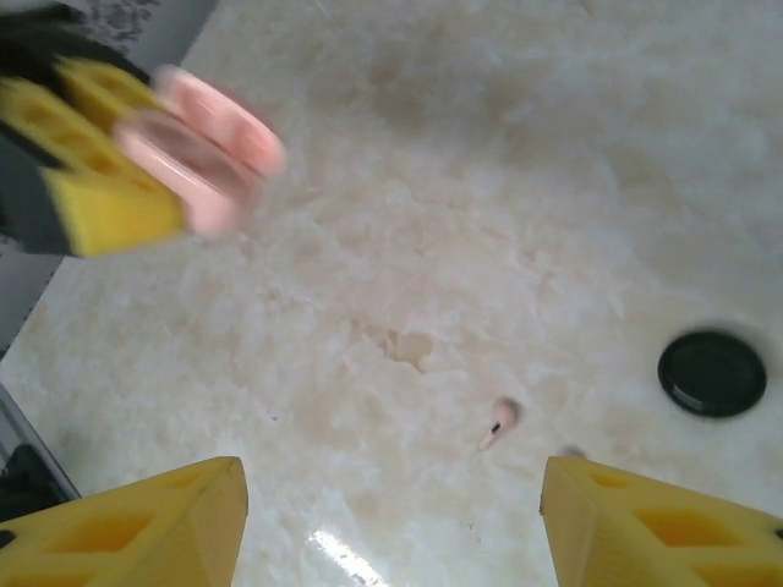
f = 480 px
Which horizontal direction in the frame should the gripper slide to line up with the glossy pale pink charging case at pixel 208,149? Left
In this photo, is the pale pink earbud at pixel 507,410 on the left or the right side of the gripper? Right
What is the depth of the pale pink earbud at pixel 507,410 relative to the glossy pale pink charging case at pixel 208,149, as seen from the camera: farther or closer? Farther
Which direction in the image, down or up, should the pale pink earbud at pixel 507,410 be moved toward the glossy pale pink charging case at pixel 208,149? Up
